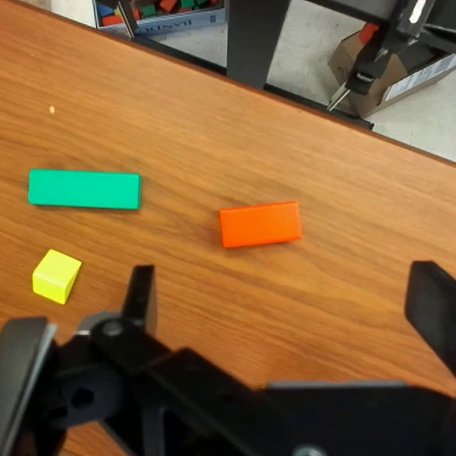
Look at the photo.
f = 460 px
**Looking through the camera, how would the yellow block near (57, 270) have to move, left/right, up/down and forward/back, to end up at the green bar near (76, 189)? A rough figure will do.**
0.02 meters right, 0.07 meters up, 0.00 meters back

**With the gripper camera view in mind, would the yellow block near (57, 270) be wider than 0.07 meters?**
No

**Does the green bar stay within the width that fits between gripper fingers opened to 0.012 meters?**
No

